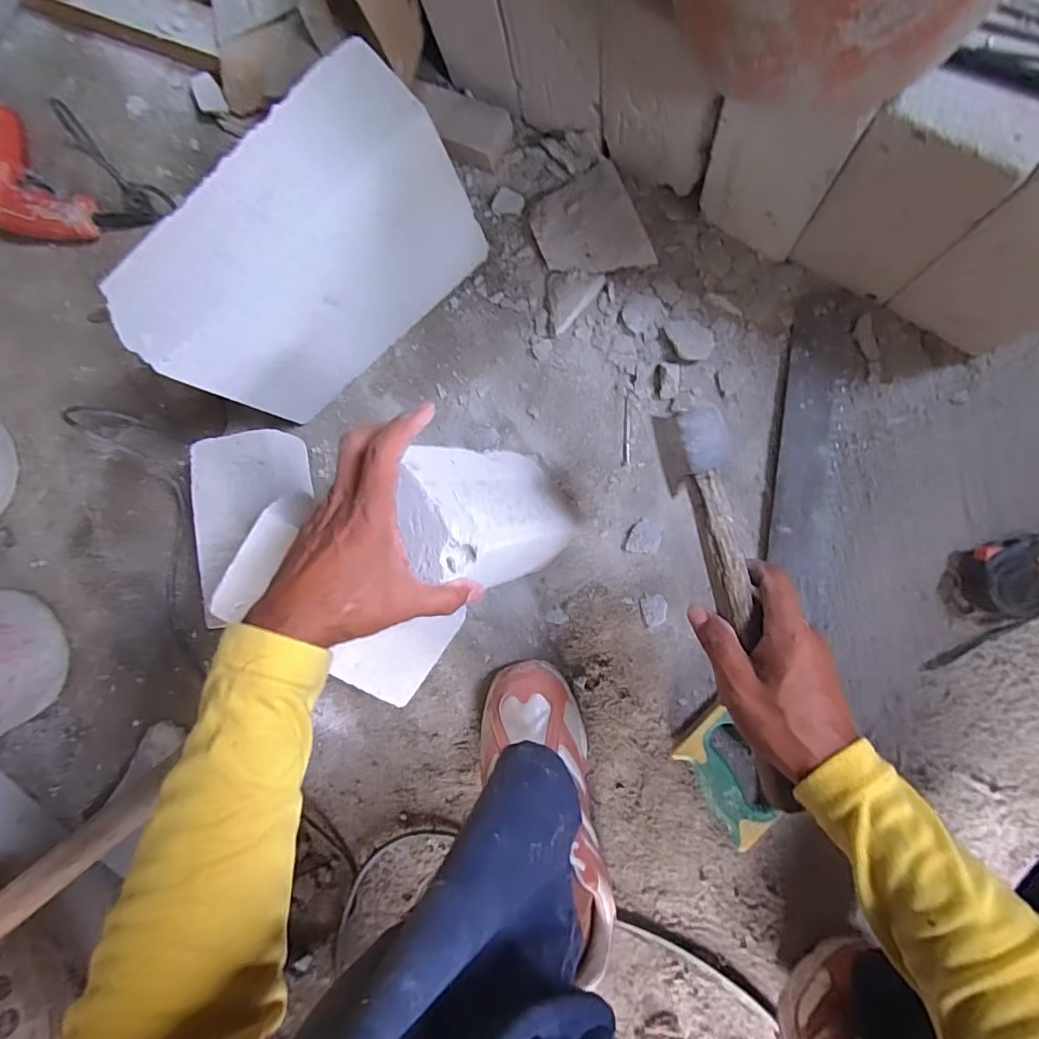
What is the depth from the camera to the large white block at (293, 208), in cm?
51.8
